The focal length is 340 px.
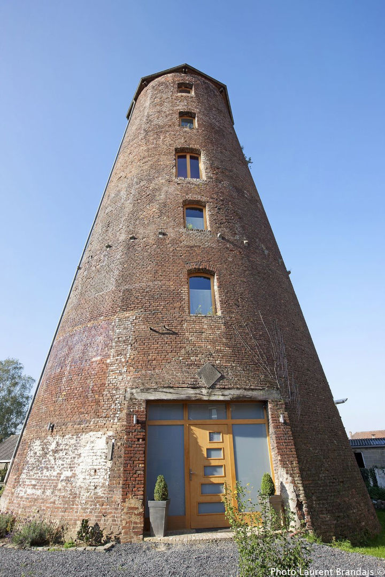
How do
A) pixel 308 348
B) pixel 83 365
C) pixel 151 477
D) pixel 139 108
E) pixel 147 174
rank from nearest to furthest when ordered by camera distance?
pixel 151 477 < pixel 83 365 < pixel 308 348 < pixel 147 174 < pixel 139 108

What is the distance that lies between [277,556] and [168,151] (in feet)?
44.5

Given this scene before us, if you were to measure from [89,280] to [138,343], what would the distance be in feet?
12.5

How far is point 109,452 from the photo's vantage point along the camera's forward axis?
26.0 feet

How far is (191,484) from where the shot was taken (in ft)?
26.6

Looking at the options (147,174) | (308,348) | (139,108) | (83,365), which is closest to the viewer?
(83,365)

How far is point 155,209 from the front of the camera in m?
12.2

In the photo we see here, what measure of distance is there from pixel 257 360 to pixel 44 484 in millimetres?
6172

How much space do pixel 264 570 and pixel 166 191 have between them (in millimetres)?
11222

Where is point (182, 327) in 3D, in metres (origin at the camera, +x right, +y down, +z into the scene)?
(-0.29, 1.08, 9.52)

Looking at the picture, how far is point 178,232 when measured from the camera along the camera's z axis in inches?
454

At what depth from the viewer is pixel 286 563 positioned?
13.6 ft

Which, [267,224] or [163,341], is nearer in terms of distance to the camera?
[163,341]

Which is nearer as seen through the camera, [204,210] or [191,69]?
[204,210]

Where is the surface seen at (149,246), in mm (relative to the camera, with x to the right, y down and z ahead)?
(-1408, -1390, 11219)

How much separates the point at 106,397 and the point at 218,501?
3629 millimetres

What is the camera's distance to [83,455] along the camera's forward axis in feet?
26.8

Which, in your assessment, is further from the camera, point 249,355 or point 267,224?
point 267,224

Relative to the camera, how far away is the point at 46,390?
10.3 metres

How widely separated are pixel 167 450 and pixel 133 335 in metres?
3.04

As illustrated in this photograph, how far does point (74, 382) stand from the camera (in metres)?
9.48

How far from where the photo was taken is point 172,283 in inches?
406

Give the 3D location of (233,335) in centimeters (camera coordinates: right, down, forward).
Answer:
(117, 132, 969)
